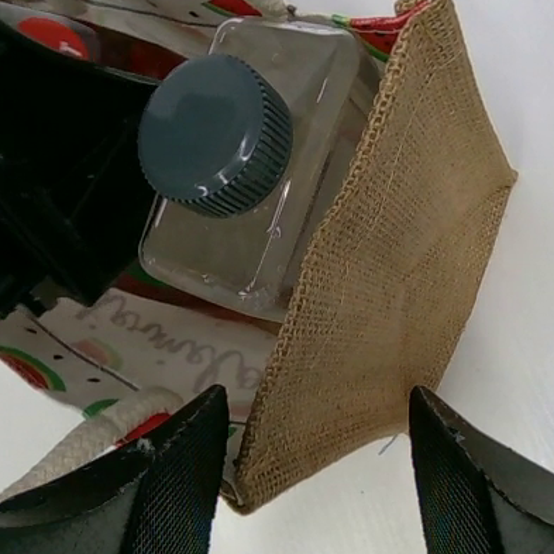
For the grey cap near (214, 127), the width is 0.034 metres.
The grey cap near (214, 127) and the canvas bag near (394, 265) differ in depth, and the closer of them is the grey cap.
